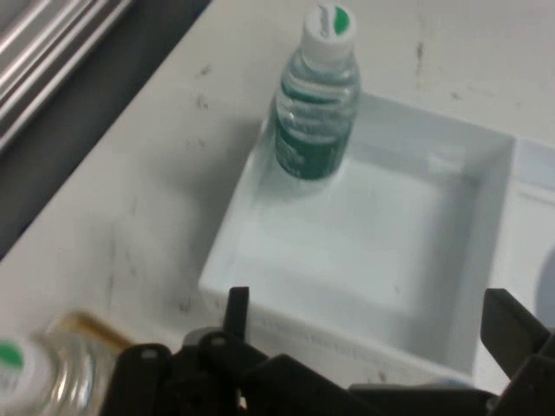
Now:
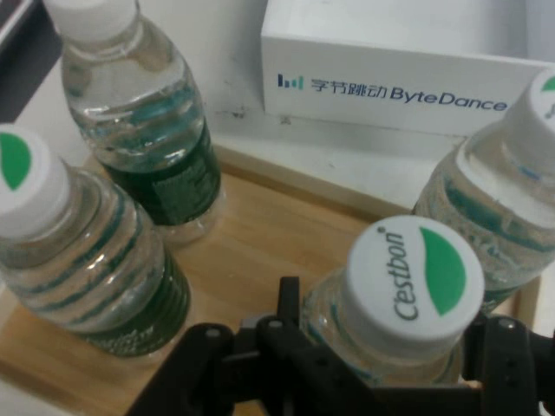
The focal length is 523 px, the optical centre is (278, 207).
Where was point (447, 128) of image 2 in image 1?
[371, 367]
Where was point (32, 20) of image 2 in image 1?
[41, 118]
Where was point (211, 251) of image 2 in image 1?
out of view
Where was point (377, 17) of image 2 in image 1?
[337, 227]
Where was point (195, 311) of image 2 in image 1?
out of view
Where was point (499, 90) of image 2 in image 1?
[410, 369]
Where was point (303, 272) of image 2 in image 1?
out of view
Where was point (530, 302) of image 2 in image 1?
out of view
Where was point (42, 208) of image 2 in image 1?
out of view
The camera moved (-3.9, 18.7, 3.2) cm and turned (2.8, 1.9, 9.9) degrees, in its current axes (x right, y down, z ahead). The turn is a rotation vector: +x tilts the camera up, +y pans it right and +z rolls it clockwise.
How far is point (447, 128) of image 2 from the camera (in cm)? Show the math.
Match in image 1: (371, 367)
Lens distortion: small
Without the rotation = (371, 367) rotated by (-2.8, -1.9, -9.9) degrees = (383, 377)
Disparity in y = 377 - 128 = 249 px
Pixels from centre = 377 - 207 = 170 px
Depth = (focal length * move down - pixels from centre * move ahead) / disparity = (523 * 18.7 - 170 * 3.2) / 249 = (9780.1 - 544) / 249 = 9236.1 / 249 = 37.1 cm
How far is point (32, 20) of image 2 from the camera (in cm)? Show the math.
Match in image 1: (41, 118)
Lens distortion: small
Without the rotation = (41, 118) rotated by (-2.8, -1.9, -9.9) degrees = (11, 187)
Disparity in y = 187 - 20 = 167 px
Pixels from centre = 187 - 207 = -20 px
Depth = (focal length * move down - pixels from centre * move ahead) / disparity = (523 * 18.7 - (-20) * 3.2) / 167 = (9780.1 - (-64)) / 167 = 9844.1 / 167 = 58.9 cm
